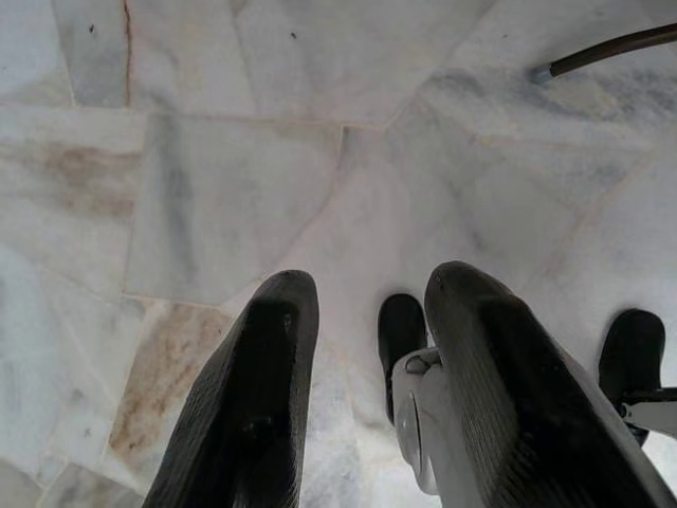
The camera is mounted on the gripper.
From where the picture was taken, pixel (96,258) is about 753 mm away.
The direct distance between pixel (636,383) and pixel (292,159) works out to 606 mm.
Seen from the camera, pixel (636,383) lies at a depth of 595 mm.
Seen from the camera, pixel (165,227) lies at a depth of 737 mm.
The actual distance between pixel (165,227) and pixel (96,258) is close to 140 mm.
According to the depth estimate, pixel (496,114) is 676 mm from the camera.
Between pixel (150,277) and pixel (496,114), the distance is 630 mm.
